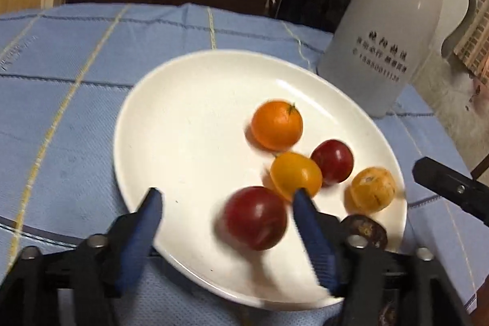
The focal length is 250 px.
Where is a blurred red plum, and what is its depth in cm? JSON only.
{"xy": [255, 218], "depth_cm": 13.5}
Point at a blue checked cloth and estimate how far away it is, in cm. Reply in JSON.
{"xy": [29, 107], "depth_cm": 18.9}
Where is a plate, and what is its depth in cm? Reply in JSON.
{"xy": [170, 107], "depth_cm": 21.4}
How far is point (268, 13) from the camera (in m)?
1.007
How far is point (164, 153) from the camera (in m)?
0.184
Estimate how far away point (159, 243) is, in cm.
11.4
